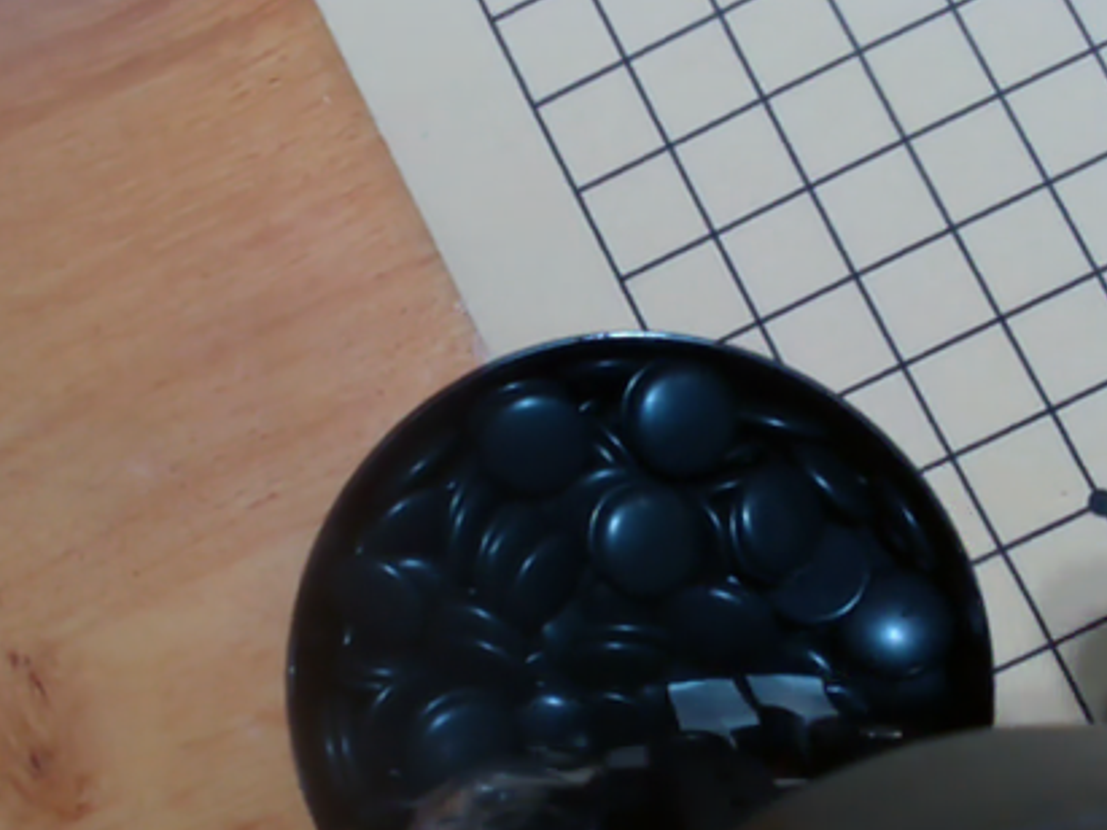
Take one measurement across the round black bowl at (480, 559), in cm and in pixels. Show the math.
Real size ≈ 12.2 cm
Edges: (291, 628), (936, 500)
Size in the image = sqrt((936 - 291)^2 + (628 - 500)^2) = 658 px
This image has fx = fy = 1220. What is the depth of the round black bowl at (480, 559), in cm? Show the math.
Distance from the camera = focal length * real size / size in the image = 1220 * 12.2 / 658 = 22.6 cm
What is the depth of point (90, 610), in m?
0.278
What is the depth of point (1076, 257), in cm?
27.2
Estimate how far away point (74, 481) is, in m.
0.280
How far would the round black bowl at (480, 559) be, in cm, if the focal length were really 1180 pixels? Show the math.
Distance from the camera = focal length * real size / size in the image = 1180 * 12.2 / 658 = 21.9 cm
